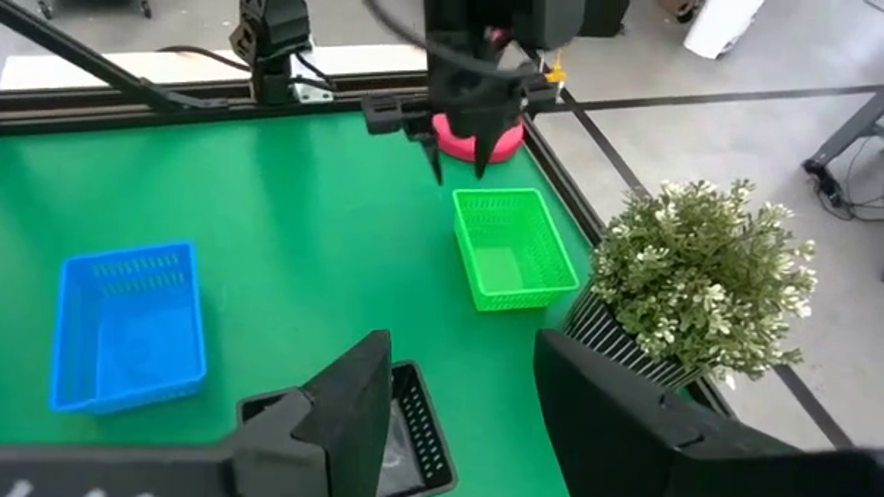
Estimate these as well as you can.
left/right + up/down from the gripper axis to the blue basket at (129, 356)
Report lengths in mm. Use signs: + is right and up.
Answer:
-280, -178
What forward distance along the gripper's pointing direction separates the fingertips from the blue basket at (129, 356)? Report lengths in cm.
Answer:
29.1
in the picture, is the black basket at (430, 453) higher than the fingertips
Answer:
no
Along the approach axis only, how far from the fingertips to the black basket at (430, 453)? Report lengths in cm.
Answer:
22.7
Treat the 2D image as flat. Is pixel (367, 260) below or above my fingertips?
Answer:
above
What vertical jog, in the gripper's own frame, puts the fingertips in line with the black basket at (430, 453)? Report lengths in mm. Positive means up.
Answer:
-233
